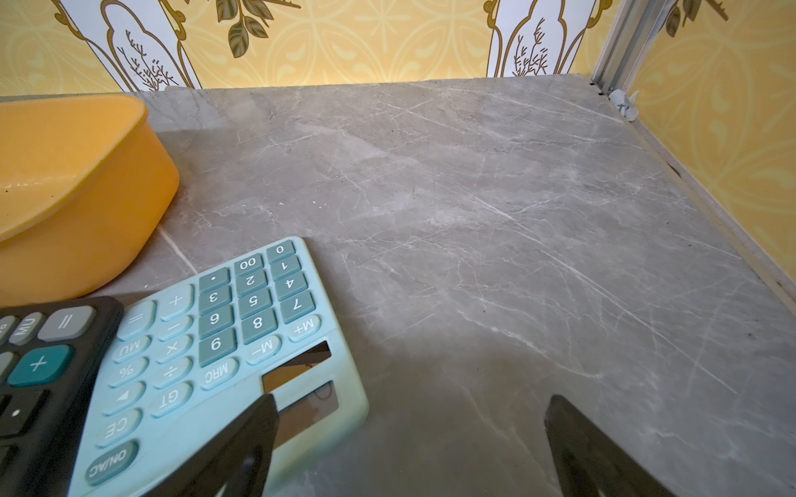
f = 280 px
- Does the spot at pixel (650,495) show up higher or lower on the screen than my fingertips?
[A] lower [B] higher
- A
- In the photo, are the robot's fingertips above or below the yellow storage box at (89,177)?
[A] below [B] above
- A
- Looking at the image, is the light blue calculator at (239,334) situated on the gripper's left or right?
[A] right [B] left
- B
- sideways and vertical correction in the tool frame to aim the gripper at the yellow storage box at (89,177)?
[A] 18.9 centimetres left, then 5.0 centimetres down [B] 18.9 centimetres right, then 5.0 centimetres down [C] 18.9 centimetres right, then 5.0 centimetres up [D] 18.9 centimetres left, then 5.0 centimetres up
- D
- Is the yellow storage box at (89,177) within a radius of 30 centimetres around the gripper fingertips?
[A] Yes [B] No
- A
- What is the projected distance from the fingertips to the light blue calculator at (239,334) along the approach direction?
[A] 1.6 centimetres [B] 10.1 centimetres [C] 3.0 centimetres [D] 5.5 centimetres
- D
